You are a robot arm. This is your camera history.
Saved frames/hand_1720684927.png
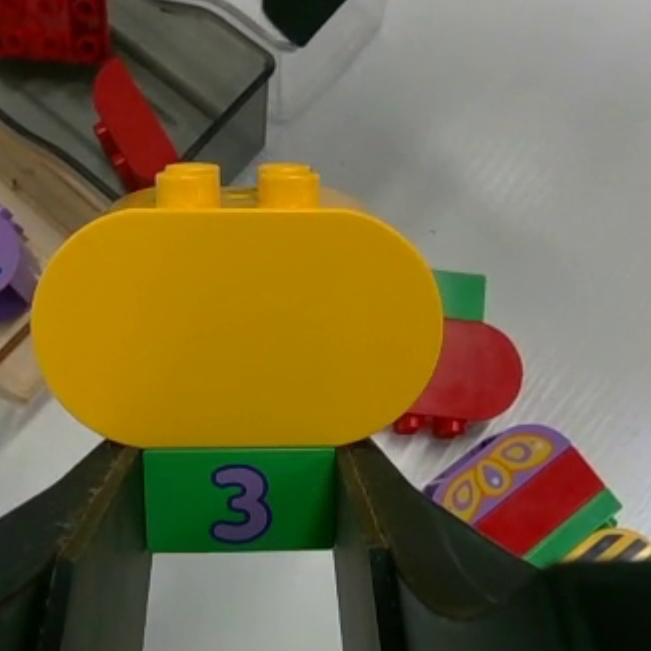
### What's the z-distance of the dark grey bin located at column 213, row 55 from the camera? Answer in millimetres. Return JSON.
{"estimate_mm": 327}

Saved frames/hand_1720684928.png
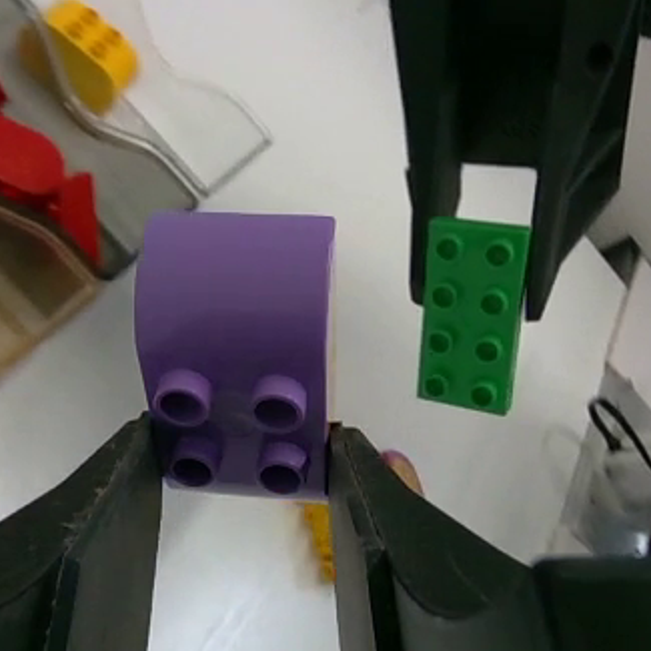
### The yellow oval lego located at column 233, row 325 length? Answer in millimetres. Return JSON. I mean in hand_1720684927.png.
{"estimate_mm": 61}

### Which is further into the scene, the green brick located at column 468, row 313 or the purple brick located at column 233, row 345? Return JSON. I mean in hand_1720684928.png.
{"estimate": "green brick"}

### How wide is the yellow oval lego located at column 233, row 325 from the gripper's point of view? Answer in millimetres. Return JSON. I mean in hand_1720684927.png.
{"estimate_mm": 40}

